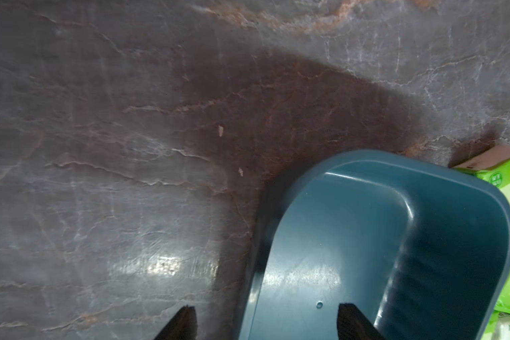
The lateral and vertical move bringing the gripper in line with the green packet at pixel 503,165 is 0.182 metres right and 0.024 metres up.
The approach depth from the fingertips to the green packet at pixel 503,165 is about 0.100 metres.
